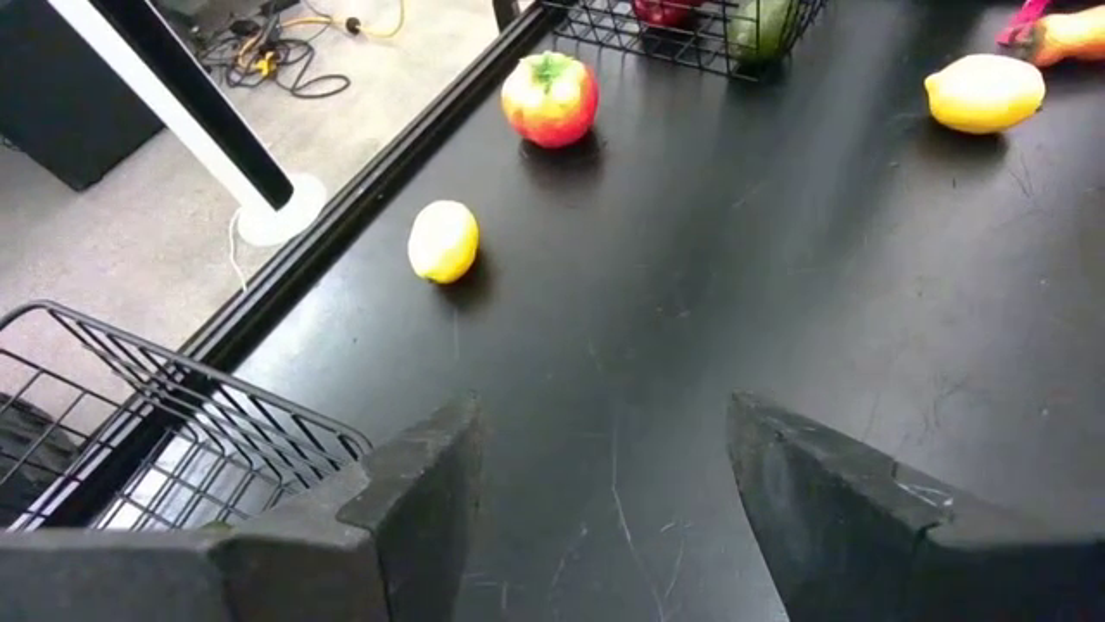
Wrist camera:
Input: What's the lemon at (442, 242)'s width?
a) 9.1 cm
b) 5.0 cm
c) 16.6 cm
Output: b) 5.0 cm
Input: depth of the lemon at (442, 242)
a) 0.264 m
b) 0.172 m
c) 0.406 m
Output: c) 0.406 m
